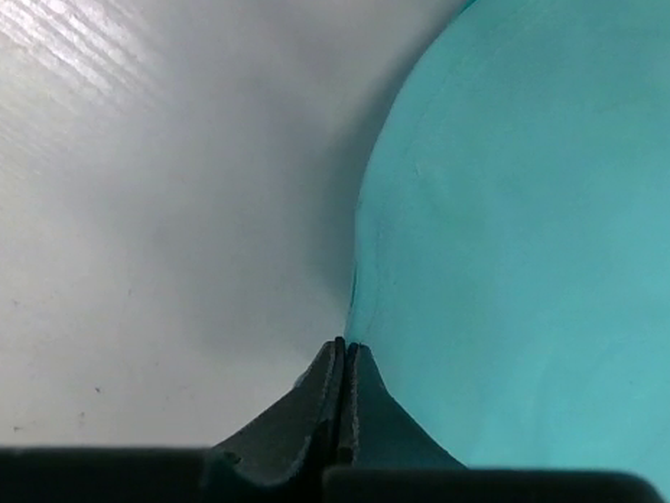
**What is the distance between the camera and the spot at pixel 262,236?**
about 20.3 centimetres

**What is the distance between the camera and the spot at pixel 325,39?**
about 17.2 centimetres

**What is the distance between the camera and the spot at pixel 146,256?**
about 19.9 centimetres

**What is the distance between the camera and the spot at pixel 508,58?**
about 18.3 centimetres

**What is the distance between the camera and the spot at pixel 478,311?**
about 23.1 centimetres

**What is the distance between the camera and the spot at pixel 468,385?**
about 24.8 centimetres

